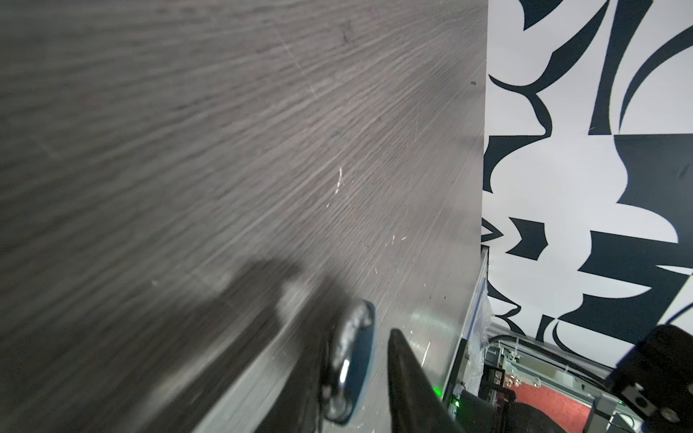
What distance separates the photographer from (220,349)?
3.12 inches

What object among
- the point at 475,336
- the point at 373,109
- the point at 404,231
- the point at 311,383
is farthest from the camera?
the point at 475,336

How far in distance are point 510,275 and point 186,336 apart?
26.32 inches

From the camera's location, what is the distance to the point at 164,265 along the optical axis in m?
0.064

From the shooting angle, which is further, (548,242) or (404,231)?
(548,242)

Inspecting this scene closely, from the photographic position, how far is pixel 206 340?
7.5 centimetres

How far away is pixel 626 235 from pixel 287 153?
576 millimetres

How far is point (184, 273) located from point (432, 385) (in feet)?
1.183

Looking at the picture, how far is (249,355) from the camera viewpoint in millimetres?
88

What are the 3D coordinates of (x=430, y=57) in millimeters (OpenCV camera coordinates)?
(56, -104, 181)

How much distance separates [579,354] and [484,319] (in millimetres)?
228

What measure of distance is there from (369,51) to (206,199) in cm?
10.1

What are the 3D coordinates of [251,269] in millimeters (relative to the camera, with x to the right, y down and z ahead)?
(-36, 20, 84)

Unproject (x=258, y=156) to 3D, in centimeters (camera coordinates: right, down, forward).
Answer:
(-3.2, -1.6, 8.1)

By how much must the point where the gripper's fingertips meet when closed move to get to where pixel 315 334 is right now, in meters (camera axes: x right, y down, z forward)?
(-0.018, 0.006, 0.021)

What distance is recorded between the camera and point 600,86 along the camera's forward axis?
0.328 m

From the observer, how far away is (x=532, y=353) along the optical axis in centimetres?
63.6

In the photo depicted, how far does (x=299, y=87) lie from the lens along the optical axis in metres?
0.090

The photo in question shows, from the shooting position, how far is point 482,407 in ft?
1.212

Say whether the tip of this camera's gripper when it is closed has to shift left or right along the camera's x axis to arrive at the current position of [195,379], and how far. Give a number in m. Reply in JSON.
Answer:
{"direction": "left", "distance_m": 0.048}

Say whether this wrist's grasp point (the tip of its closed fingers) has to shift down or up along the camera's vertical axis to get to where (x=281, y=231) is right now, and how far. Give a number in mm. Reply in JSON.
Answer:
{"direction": "up", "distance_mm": 42}

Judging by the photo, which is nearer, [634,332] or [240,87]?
[240,87]

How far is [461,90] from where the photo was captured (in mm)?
253

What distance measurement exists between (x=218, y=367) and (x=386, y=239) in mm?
110

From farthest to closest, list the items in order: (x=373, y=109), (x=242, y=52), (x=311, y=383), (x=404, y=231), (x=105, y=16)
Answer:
(x=404, y=231) > (x=373, y=109) > (x=311, y=383) > (x=242, y=52) > (x=105, y=16)

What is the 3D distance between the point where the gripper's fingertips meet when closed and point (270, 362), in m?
0.034

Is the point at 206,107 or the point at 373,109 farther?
the point at 373,109
